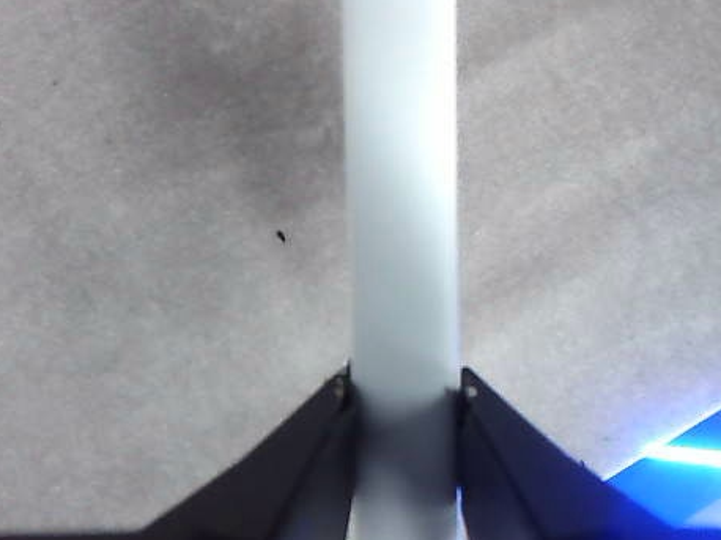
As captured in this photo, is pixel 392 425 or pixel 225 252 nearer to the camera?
pixel 392 425

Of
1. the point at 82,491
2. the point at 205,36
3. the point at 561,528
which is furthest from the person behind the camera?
the point at 205,36

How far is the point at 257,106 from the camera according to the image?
302 mm

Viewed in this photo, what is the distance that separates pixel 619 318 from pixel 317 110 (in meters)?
0.156

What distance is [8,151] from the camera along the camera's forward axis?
0.970 feet

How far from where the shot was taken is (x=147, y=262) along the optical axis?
292 mm

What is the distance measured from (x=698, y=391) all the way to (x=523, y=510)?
246mm

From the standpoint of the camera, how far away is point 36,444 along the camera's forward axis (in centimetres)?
28.3

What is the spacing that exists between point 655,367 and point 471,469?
21.5cm

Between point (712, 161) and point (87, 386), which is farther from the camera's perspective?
point (712, 161)

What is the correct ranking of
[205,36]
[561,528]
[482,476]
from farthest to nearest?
[205,36], [482,476], [561,528]

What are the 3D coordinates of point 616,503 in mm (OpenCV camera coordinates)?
(30, 27, 83)

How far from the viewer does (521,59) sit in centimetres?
30.9

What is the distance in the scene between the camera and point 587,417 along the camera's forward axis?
0.293 m

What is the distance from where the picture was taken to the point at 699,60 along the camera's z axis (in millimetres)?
313

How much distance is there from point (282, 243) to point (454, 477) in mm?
190

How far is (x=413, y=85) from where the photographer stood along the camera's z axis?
0.355 ft

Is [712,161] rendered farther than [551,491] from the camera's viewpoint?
Yes

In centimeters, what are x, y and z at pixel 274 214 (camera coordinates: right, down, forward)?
(-3.5, -2.3, 29.7)

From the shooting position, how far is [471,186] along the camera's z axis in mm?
302

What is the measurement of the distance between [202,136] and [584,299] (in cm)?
17.4

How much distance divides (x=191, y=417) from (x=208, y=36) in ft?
0.516

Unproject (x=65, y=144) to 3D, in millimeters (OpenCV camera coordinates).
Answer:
(-119, -51, 297)
